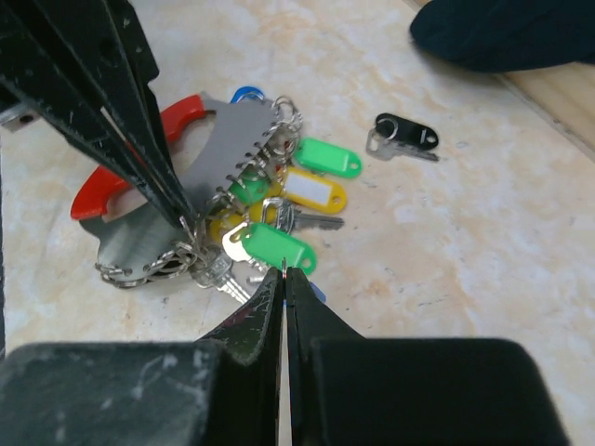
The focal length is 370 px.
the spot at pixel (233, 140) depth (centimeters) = 22.6
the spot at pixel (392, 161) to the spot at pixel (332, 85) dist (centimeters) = 7.6
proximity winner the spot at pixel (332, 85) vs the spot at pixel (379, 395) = spot at pixel (379, 395)
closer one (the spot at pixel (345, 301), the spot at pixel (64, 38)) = spot at pixel (64, 38)
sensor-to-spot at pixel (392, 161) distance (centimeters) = 25.7
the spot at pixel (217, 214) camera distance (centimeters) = 20.9
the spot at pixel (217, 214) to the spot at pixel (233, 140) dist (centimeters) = 4.9
